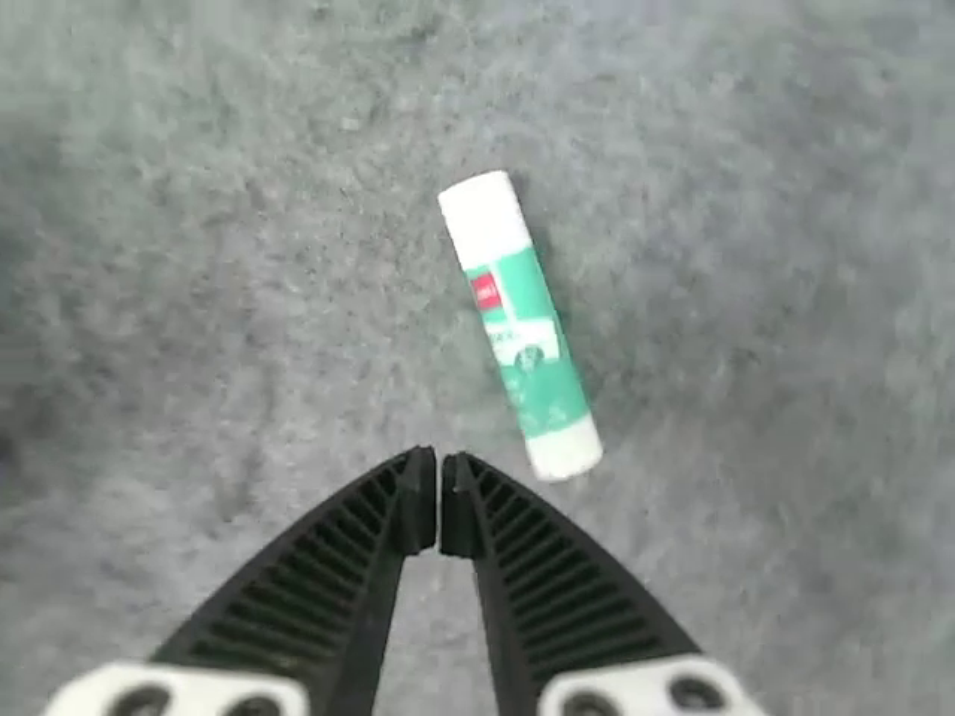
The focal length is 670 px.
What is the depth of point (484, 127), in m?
0.187
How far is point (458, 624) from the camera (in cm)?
19.3
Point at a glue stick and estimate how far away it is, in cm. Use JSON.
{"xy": [518, 324], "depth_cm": 17.4}
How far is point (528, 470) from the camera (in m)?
0.193
